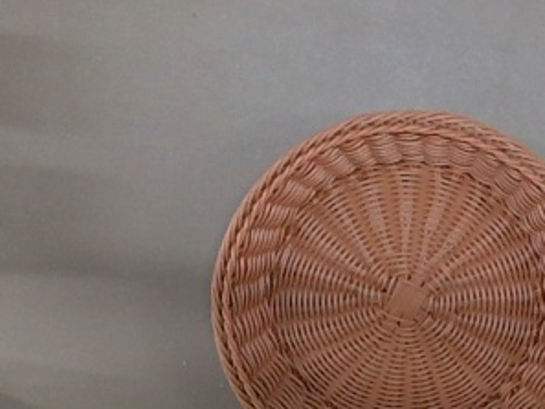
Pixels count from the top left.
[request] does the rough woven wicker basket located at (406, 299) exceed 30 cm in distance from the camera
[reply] yes
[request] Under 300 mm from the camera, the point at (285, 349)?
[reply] no
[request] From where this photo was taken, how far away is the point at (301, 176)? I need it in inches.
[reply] 21.1
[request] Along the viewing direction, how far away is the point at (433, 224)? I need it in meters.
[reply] 0.551
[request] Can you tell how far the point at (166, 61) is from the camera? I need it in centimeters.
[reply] 59.2
